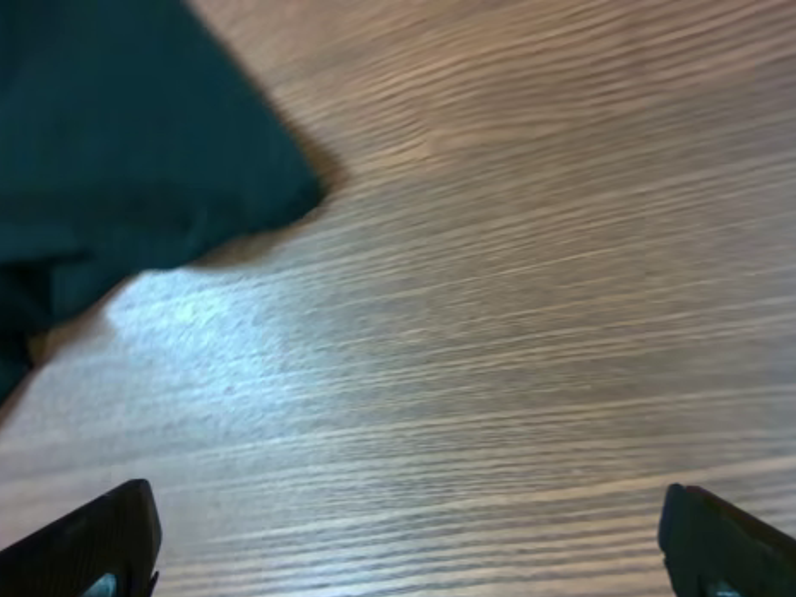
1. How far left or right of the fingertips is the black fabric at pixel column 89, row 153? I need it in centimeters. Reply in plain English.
From here, 14.7 centimetres left.
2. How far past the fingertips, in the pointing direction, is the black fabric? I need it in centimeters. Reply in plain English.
17.5 centimetres.
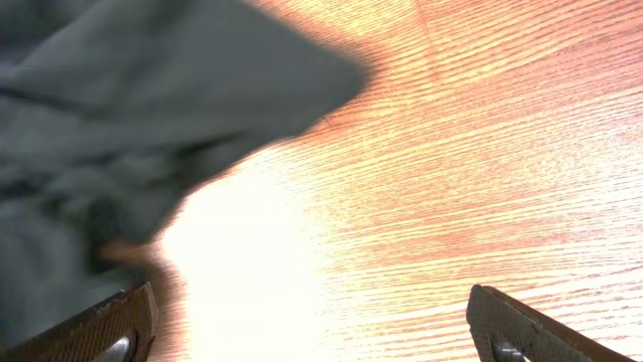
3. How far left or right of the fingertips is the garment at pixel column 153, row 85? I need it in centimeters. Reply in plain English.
From here, 13.1 centimetres left.
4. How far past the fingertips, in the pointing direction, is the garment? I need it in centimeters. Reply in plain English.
19.0 centimetres.
